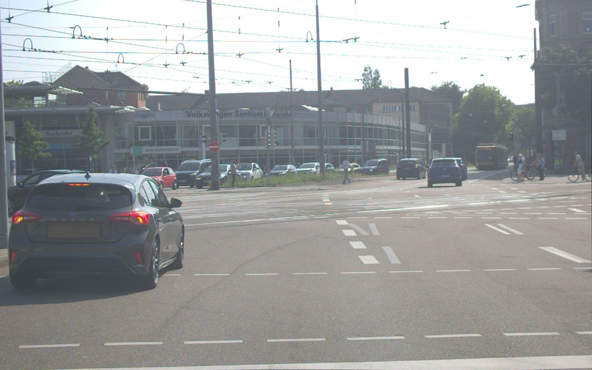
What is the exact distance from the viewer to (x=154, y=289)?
494 inches

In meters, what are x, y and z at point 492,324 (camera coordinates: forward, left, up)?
(10.24, -1.93, -1.38)

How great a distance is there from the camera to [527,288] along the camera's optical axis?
13.3 meters

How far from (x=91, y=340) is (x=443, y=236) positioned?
13.7 meters

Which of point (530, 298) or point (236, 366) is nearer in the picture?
point (236, 366)

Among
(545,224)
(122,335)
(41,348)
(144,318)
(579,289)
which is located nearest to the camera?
(41,348)

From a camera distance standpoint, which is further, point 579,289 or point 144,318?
point 579,289

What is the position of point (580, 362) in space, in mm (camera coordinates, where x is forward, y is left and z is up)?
(8206, -2227, -1400)

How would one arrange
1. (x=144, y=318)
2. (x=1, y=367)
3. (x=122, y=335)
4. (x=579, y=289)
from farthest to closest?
(x=579, y=289) > (x=144, y=318) > (x=122, y=335) > (x=1, y=367)

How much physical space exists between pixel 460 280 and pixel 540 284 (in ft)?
3.57

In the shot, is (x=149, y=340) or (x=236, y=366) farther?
(x=149, y=340)

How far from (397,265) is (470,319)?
5.93 meters

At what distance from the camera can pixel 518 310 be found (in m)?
11.3

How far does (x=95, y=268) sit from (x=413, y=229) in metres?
12.8

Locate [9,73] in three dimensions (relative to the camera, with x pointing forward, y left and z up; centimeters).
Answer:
(1798, 484, 182)

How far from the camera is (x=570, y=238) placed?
21590mm

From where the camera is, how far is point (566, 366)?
317 inches

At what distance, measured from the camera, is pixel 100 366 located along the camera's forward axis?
809cm

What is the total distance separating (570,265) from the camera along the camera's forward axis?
16.3m

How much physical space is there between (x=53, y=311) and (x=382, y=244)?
1013 centimetres

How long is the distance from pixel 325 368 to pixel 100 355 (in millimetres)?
1921

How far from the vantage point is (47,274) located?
12.1m

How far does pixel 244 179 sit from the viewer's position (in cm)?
6482
